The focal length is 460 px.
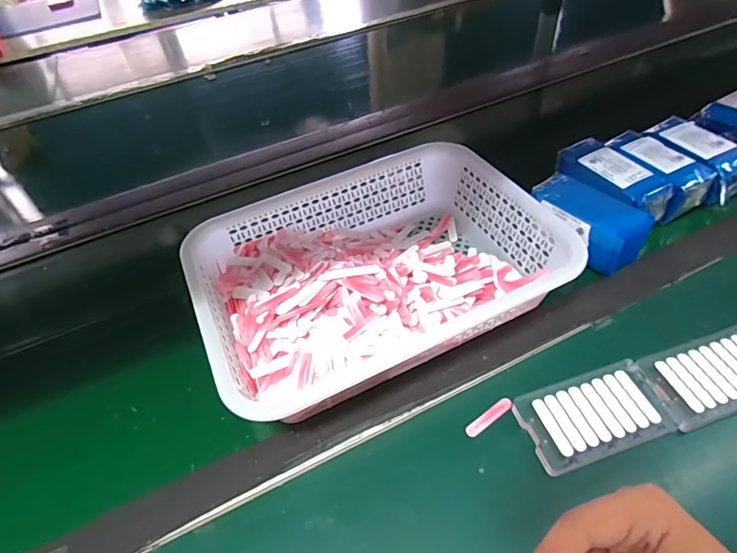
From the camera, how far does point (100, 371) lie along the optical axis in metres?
0.692

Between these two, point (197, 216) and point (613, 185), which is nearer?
point (613, 185)

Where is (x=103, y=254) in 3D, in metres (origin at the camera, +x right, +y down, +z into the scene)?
(-0.409, -0.035, 0.706)

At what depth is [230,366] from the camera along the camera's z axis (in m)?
0.388

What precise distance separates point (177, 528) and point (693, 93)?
0.844 metres

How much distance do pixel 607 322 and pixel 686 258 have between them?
0.150 metres

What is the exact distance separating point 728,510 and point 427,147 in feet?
1.497

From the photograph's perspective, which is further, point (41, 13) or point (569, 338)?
point (41, 13)

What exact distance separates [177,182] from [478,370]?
0.546 metres

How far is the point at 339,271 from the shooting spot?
1.544 feet

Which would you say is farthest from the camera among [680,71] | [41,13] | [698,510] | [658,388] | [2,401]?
[41,13]

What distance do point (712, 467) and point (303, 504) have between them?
328mm

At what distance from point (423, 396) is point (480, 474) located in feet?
0.272

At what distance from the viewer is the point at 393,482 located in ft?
1.233

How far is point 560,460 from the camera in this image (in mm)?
368

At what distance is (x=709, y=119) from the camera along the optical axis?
2.092ft

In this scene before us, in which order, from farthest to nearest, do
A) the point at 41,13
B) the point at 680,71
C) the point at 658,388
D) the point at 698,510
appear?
the point at 41,13
the point at 680,71
the point at 658,388
the point at 698,510

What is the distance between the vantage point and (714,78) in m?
0.625

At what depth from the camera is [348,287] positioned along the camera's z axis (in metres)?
0.447

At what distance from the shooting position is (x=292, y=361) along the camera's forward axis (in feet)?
1.385

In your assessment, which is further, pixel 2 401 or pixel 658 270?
pixel 2 401

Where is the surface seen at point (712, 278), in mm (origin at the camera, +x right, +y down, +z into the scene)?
(374, 2, 492)

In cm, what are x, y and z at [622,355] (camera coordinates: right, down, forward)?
(25.0, 7.8, 44.6)
